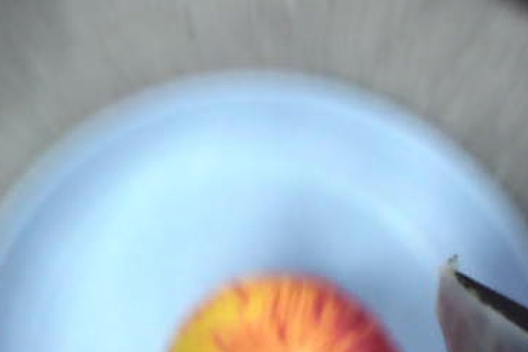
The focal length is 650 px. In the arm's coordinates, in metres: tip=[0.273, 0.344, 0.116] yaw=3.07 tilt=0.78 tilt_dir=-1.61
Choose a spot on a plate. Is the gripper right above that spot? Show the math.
Plate: pixel (208, 179)
Going straight down, the gripper lands at: (225, 325)
Error right in the picture: about -0.008 m
Error up in the picture: about 0.063 m
Picture right, in the arm's axes = (cos(yaw), sin(yaw)) = (cos(3.07), sin(3.07)) = (-0.997, 0.072)
Picture up, in the arm's axes = (-sin(yaw), cos(yaw)) = (-0.072, -0.997)
Move = error right * picture right + error up * picture up = -0.008 * (-0.997, 0.072) + 0.063 * (-0.072, -0.997) = (0.003, -0.063) m
New position = tip + move = (0.273, 0.344) + (0.003, -0.063) = (0.276, 0.281) m
Distance to move = sqrt(0.003^2 + (-0.063)^2) = 0.063 m
Lined up (within 0.02 m)? 0.063 >= 0.02, so no
